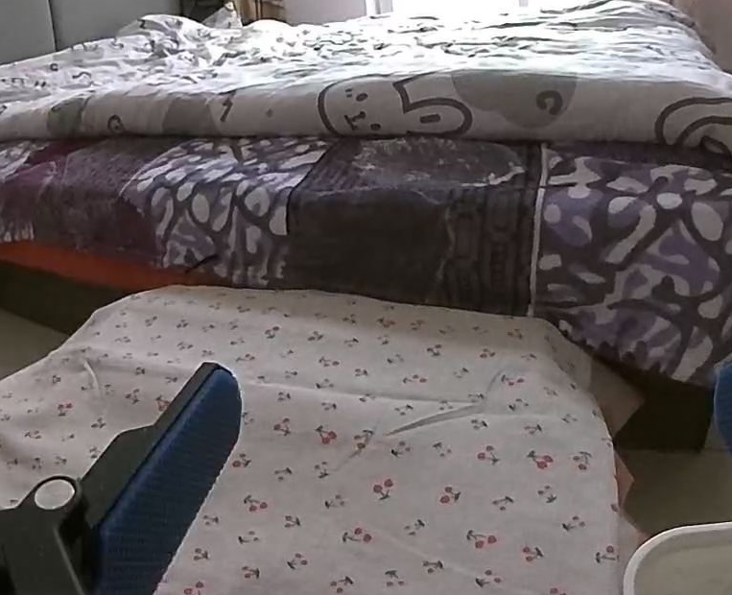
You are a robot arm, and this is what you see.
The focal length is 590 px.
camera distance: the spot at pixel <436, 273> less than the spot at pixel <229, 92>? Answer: yes
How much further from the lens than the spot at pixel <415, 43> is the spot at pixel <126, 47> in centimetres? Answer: 53.3 centimetres
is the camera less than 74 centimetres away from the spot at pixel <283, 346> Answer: yes
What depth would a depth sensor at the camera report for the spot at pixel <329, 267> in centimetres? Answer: 63.8 centimetres
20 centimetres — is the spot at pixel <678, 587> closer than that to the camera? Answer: no
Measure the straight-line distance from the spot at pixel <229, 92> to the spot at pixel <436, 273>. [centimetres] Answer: 48.4 centimetres
